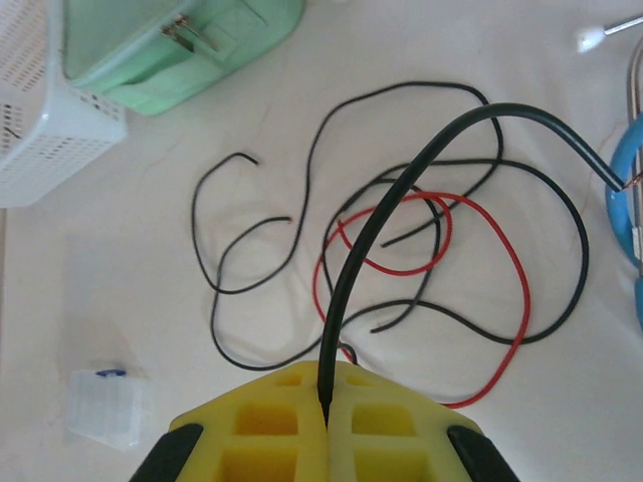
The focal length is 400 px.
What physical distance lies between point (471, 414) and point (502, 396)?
0.85 inches

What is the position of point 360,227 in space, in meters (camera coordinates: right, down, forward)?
(0.029, -0.010, 0.286)

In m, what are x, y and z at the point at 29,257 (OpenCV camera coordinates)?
(-0.448, 0.026, 0.605)

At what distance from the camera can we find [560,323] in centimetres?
20.9

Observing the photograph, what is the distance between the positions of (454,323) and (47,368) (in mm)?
546

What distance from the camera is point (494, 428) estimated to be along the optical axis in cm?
22.2

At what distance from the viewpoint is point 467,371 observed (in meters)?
0.234

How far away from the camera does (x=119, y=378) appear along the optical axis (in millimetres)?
418

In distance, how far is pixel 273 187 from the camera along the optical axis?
339 mm

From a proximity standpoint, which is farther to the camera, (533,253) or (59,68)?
(59,68)

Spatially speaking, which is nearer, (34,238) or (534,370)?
(534,370)

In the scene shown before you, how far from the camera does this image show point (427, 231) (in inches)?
10.17

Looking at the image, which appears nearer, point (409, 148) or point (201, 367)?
point (409, 148)

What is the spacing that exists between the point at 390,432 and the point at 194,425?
0.117 ft

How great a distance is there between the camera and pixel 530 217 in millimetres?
225

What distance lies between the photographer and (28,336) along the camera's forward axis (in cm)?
57.3

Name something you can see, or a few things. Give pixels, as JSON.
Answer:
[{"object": "black cable", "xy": [402, 181]}]

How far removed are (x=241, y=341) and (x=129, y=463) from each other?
205mm
